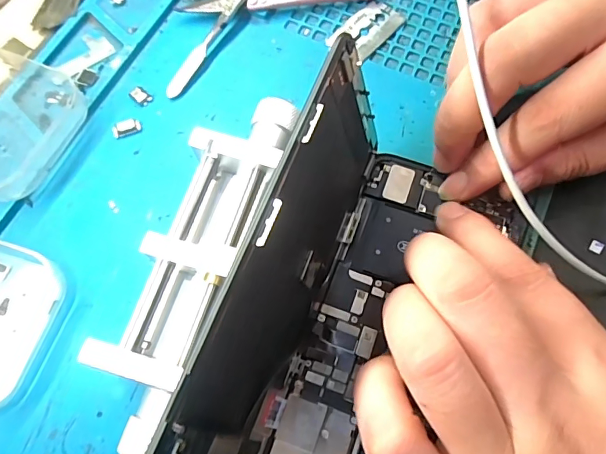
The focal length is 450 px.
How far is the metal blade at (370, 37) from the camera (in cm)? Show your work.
Opposite edges: (326, 43), (404, 17)
True size ≈ 4.2 cm
Size in pixels = sqrt((404 - 326)^2 + (43 - 17)^2) = 82 px
Distance = focal length * true size / size in pixels = 450 * 4.2 / 82 = 23.0 cm
